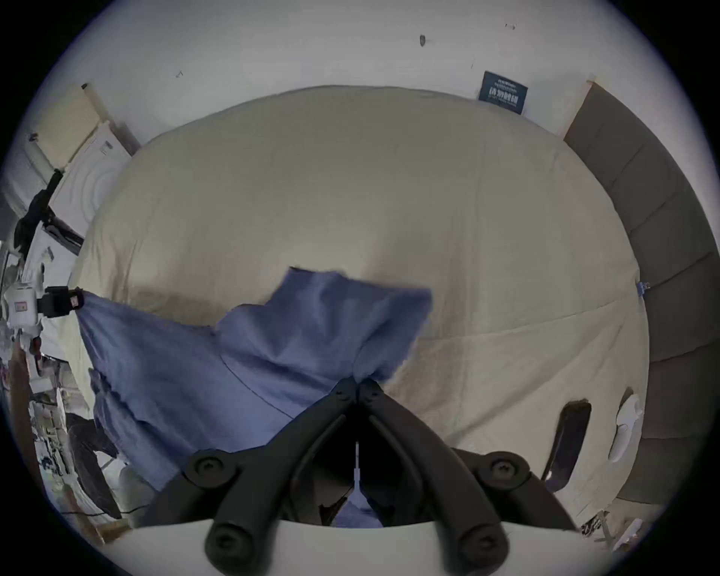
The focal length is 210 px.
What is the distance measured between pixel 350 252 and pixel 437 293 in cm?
11.5

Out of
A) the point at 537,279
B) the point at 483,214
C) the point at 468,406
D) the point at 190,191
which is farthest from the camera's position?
the point at 190,191

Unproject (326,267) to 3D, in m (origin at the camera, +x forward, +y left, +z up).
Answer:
(0.255, 0.041, 0.025)

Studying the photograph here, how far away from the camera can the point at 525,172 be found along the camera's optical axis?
1.005 ft

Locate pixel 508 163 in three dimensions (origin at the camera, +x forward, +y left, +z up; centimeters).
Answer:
(31.7, -30.2, 25.5)

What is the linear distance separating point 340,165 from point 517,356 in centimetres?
38.3

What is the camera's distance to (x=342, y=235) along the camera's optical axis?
27.0cm

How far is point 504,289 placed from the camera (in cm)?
23.3

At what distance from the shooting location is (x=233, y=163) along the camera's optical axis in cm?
35.1

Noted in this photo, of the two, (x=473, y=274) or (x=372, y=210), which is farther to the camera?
(x=372, y=210)

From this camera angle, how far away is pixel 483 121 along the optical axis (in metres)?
0.387

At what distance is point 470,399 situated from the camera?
19.8cm

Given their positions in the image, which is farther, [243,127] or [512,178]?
[243,127]

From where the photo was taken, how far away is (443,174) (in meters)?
0.304

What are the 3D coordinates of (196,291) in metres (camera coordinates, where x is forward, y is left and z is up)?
(0.253, 0.239, -0.005)

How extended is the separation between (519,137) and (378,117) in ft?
1.259

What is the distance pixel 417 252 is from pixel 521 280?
0.493ft

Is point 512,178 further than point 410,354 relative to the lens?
Yes

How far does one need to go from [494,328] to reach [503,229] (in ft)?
0.495

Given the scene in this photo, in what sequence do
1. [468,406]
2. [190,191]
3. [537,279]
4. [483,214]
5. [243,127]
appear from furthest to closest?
[243,127]
[190,191]
[483,214]
[537,279]
[468,406]

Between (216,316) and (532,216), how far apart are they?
50.4 centimetres

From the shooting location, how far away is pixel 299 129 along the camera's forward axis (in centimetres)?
38.1

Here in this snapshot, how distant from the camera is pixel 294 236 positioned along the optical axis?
0.274m
